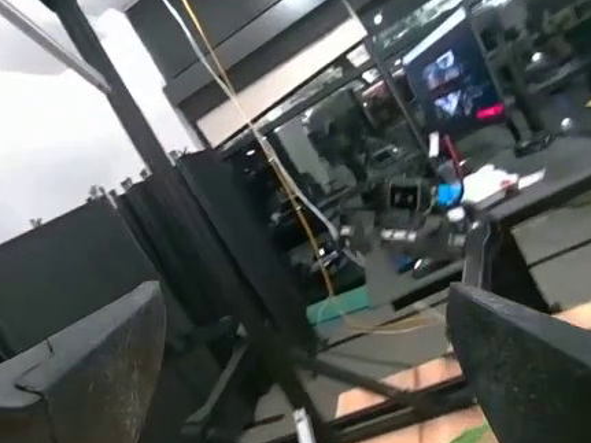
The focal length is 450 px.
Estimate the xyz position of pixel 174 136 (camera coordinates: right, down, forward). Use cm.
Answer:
(-98.7, -69.2, 357.9)

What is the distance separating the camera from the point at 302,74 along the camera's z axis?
3.536 metres

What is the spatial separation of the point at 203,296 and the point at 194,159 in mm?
981

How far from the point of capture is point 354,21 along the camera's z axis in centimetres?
340.8

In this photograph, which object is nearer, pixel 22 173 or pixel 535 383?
pixel 535 383

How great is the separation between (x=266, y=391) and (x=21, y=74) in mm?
2778

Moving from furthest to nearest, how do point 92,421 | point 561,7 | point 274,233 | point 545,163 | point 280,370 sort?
point 274,233 > point 561,7 > point 545,163 > point 280,370 > point 92,421

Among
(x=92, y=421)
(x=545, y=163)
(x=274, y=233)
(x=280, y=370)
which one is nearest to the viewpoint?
(x=92, y=421)

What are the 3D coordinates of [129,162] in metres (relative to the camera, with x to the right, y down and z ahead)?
(-1.146, -0.406, 3.006)

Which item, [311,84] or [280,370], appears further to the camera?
[311,84]

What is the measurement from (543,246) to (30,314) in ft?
10.298

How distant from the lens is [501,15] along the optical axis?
324.1 cm

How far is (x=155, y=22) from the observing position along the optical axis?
349.5cm

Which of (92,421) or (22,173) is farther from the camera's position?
(22,173)

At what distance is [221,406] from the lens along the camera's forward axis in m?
0.982

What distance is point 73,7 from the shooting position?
0.754 meters

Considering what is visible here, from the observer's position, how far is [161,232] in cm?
296.0

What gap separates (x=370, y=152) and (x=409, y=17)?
3.409 ft

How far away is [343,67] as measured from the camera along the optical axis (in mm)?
3535

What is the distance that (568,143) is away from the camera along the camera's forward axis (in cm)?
140.7

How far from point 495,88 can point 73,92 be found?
284.3cm

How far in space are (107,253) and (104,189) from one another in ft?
1.537

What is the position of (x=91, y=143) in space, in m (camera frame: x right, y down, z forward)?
(-1.400, -0.534, 2.963)
